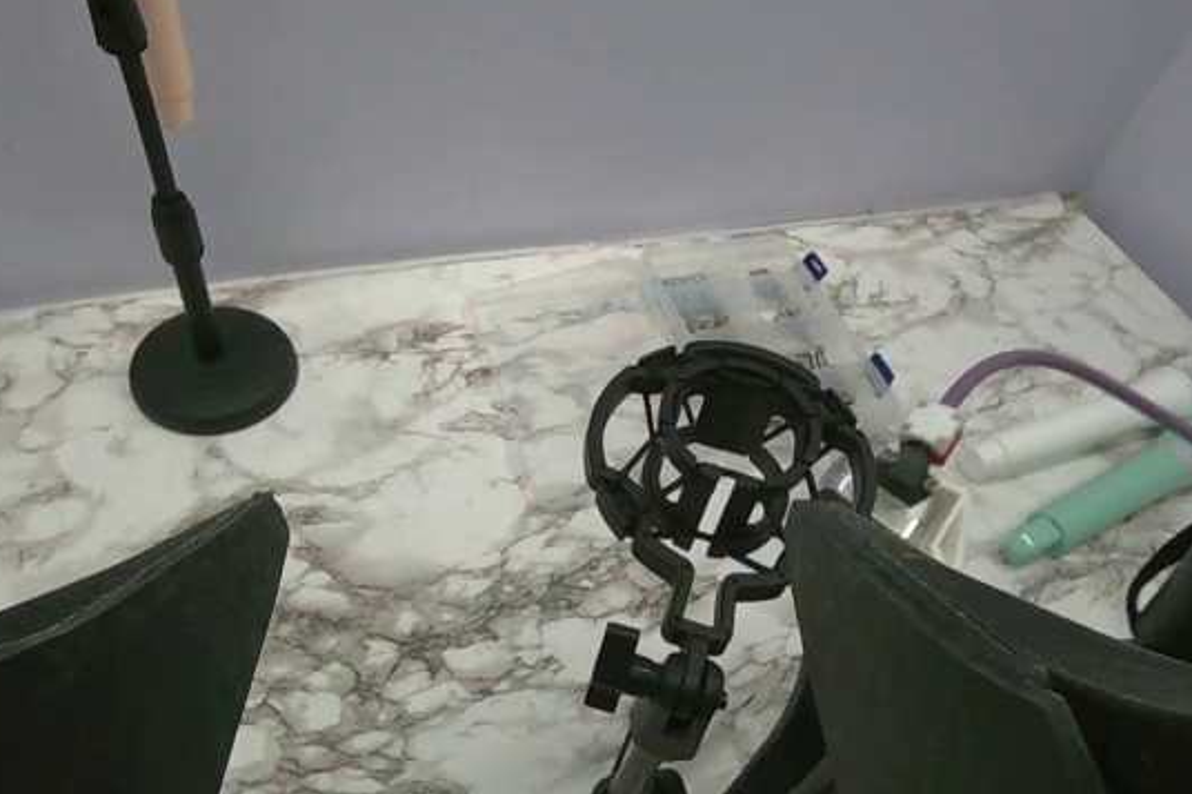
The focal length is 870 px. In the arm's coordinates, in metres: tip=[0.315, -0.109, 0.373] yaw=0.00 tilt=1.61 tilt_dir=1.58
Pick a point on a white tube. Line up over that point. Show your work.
White tube: pixel (167, 65)
Going straight down, the gripper lands: below the picture
Offset right in the picture ≈ -0.199 m
Offset up in the picture ≈ 0.364 m
Picture right, in the arm's axes = (cos(yaw), sin(yaw)) = (cos(0.00), sin(0.00)) = (1.000, 0.000)
Picture up, in the arm's axes = (-sin(yaw), cos(yaw)) = (0.000, 1.000)
Move = offset right * picture right + offset up * picture up = -0.199 * (1.000, 0.000) + 0.364 * (0.000, 1.000) = (-0.199, 0.364) m
Goal = tip + move = (0.315, -0.109) + (-0.199, 0.364) = (0.116, 0.255) m
Distance to move = sqrt((-0.199)^2 + 0.364^2) = 0.415 m
Lined up before moving (within 0.02 m)? 0.415 >= 0.02, so no
